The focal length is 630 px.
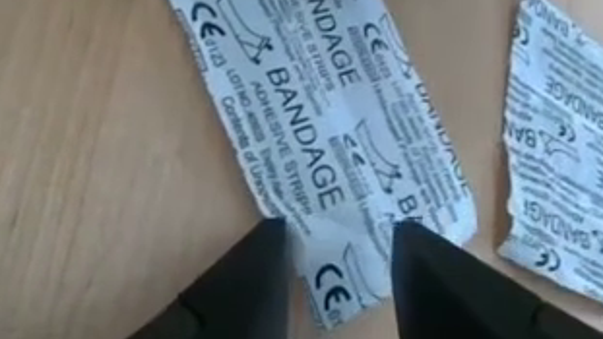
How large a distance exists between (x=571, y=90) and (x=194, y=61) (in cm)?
11.7

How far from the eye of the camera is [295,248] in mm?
114

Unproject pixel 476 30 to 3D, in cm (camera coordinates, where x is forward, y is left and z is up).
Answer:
(15.9, -4.4, 3.6)

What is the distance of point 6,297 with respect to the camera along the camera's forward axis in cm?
8.5

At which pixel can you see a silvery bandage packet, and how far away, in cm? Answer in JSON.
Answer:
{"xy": [311, 105], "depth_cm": 12.2}

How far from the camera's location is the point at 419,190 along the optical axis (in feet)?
0.442

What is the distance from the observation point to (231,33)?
115mm

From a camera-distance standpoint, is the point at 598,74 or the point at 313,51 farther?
the point at 598,74

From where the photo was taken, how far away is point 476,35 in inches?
6.24

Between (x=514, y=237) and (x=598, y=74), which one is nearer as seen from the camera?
(x=514, y=237)

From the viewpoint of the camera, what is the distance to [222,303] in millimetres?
74

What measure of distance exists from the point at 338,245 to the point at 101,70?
0.053 meters

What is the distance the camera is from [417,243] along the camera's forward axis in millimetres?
95

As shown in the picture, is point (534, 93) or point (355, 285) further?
point (534, 93)

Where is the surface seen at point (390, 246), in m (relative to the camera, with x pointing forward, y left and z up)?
(0.127, -0.018, -0.015)

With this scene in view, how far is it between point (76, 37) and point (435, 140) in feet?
0.261

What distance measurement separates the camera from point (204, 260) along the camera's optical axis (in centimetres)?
10.3

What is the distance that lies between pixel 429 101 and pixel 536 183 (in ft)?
0.125
